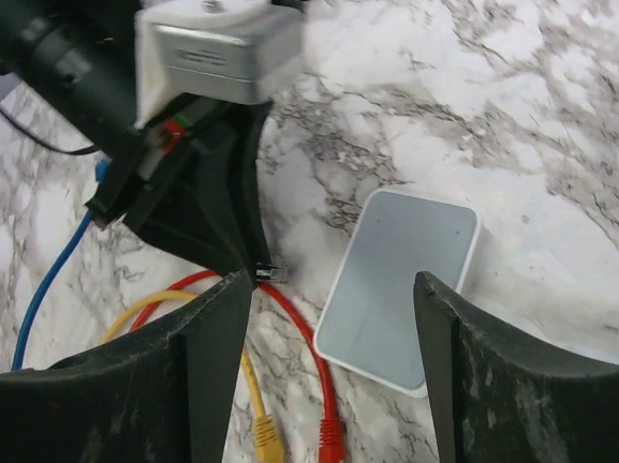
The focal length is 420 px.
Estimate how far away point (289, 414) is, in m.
0.25
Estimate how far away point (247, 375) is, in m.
0.26
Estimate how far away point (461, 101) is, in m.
0.28
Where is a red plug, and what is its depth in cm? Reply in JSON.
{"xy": [333, 451], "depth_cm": 21.8}
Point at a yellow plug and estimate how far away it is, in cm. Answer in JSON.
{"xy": [268, 443], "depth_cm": 23.0}
